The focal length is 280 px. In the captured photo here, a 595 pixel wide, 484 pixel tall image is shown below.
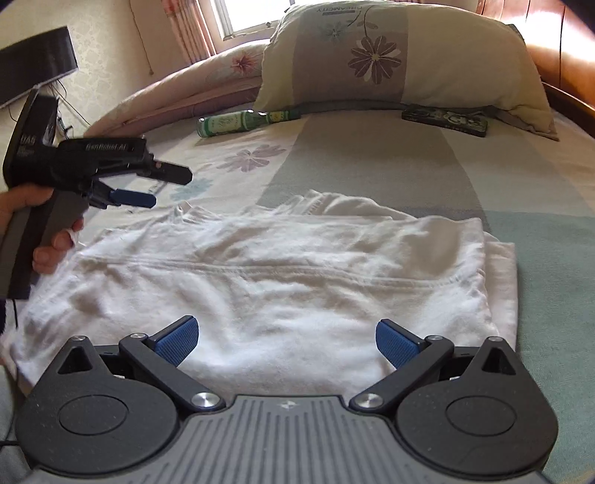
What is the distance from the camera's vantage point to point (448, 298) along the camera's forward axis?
0.159 m

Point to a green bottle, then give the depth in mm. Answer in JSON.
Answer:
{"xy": [241, 123], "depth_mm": 557}

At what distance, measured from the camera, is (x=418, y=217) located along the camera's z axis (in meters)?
0.231

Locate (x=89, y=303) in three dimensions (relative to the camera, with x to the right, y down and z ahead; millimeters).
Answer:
(-215, 52, 239)

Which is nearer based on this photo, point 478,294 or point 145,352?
point 145,352

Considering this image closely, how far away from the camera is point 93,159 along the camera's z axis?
0.563 feet

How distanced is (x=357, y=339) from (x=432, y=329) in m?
0.048

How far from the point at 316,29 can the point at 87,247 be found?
611 millimetres

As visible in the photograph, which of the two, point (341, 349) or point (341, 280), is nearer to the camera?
point (341, 349)

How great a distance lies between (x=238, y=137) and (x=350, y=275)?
456mm

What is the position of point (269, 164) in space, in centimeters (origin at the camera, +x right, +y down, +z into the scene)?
(-2.8, -13.3, 39.4)

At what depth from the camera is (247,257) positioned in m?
0.228

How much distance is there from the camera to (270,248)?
0.750 feet

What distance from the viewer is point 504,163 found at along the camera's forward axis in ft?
0.900

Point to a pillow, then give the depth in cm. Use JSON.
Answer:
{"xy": [427, 63], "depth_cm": 38.5}

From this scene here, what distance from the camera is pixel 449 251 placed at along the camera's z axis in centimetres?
17.9

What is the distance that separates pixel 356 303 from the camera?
17.5 cm

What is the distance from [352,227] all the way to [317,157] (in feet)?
0.603

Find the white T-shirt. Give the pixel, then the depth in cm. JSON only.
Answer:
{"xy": [260, 283], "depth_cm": 20.6}

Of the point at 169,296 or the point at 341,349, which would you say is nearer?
the point at 341,349
